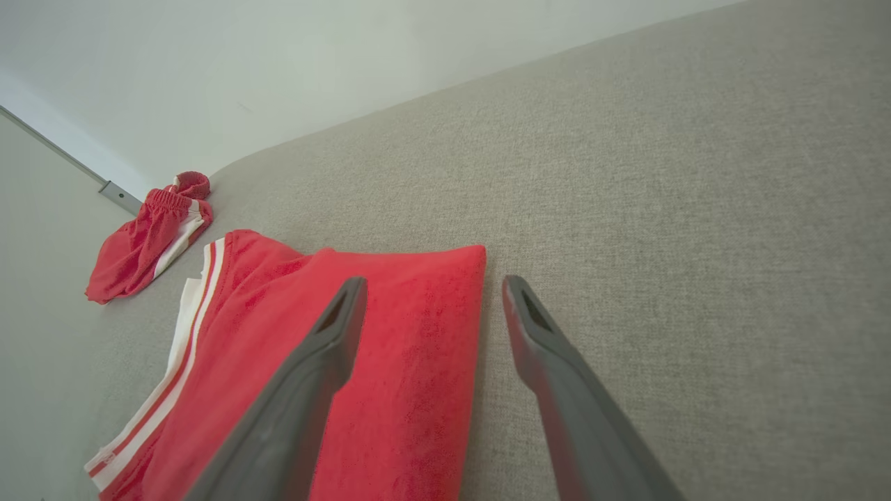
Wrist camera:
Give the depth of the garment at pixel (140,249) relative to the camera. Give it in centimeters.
About 33.8cm from the camera.

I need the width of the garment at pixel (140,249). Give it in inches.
2.2in or so.

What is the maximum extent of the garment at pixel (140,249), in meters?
Roughly 0.187m.

